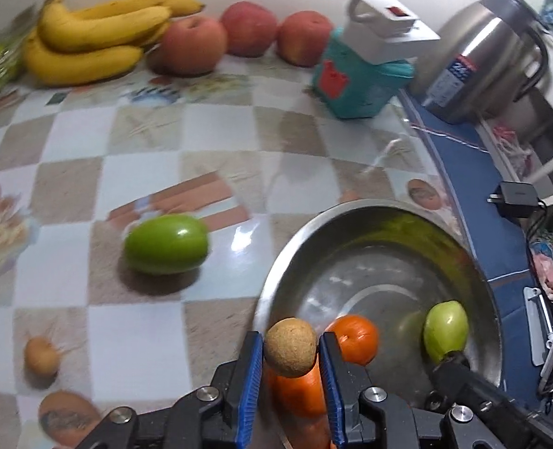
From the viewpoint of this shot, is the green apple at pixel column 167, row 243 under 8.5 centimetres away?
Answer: No.
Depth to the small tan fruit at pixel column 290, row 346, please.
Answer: Roughly 10.9 centimetres.
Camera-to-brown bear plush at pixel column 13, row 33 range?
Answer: Not in the image.
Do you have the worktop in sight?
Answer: Yes.
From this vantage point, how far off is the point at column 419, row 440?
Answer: Roughly 5.5 centimetres.
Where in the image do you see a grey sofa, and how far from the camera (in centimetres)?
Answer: Not in the image.
